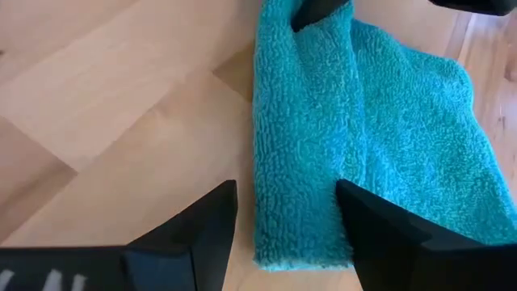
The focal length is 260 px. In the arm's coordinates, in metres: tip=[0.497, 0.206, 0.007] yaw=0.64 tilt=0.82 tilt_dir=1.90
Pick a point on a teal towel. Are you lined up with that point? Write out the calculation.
Teal towel: at (365, 120)
Where the gripper would land, going straight down: (285, 191)
Error right in the image ≈ 0.046 m
Error up in the image ≈ 0.042 m
Image right, in the arm's axes = (cos(yaw), sin(yaw)) = (cos(0.64), sin(0.64)) = (0.802, 0.597)
Image up, in the arm's axes = (-sin(yaw), cos(yaw)) = (-0.597, 0.802)
Move = error right · image right + error up · image up = 0.046 · (0.802, 0.597) + 0.042 · (-0.597, 0.802) = (0.012, 0.061) m
Target = tip + move = (0.497, 0.206) + (0.012, 0.061) = (0.509, 0.267) m
Distance to move = √(0.012² + 0.061²) = 0.062 m
Lined up (within 0.02 m)? 0.062 ≥ 0.02, so no
